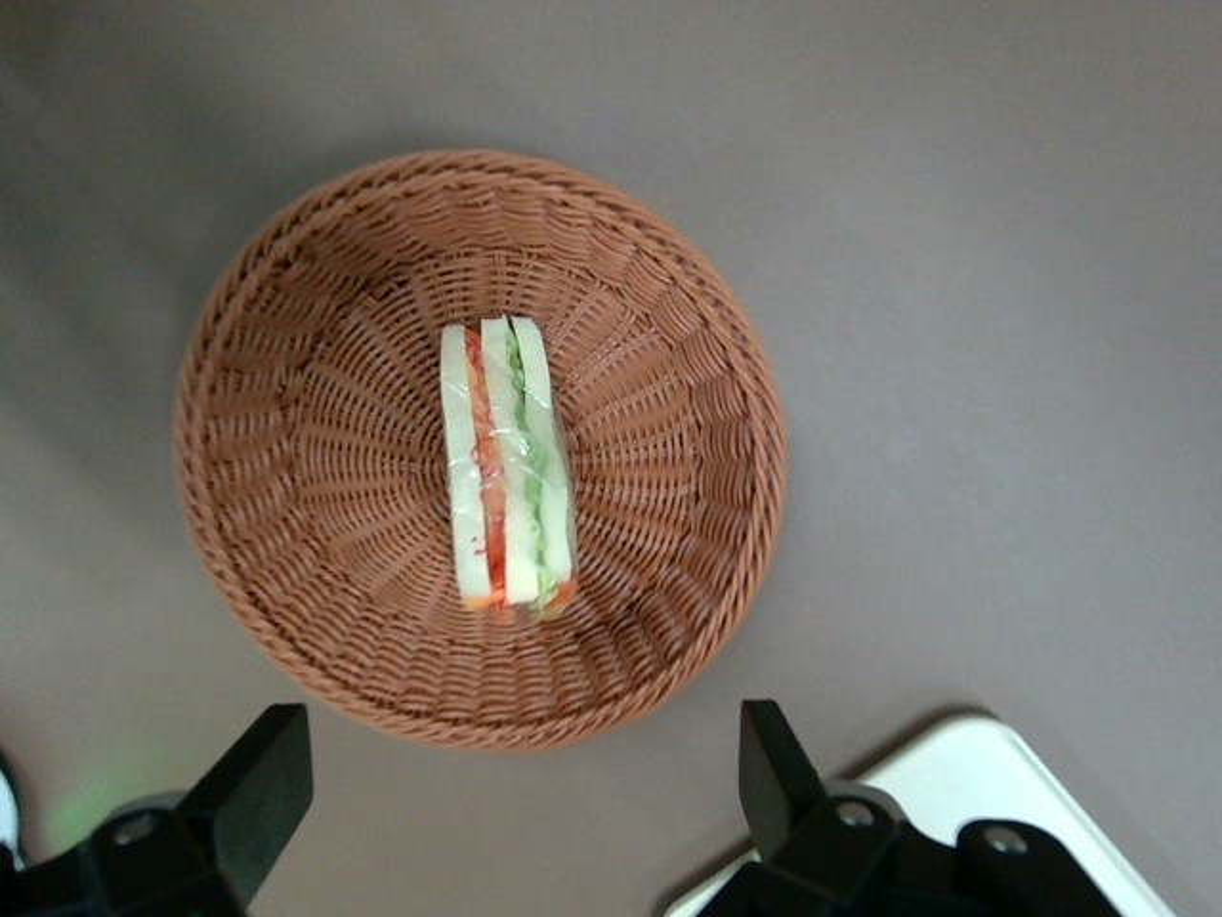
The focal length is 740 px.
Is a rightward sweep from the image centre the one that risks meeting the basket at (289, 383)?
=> No
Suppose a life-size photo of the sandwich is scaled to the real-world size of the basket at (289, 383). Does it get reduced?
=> No
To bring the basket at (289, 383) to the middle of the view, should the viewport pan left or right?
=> Left
